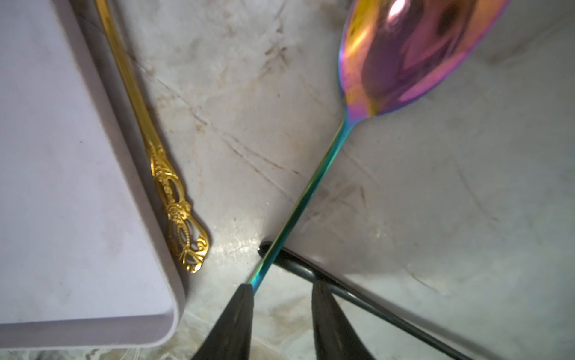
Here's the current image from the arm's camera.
- If the camera image were flipped horizontally, on which side of the teal handle at (268,259) would the rainbow spoon at (406,40) appear, right or left?
= left
- If a gripper meant to grasp the rightmost of the teal handle at (268,259) or the rainbow spoon at (406,40) in the image slipped onto the other one, which did it end up grasping?
= the teal handle
- Suppose the wrist-camera picture is spun 180 degrees. Of the rainbow spoon at (406,40) or the teal handle at (268,259), which ends up closer to the image's bottom?
= the rainbow spoon
- After turning the picture upside down, would the rainbow spoon at (406,40) end up nearer the top edge than the teal handle at (268,259)?
= no
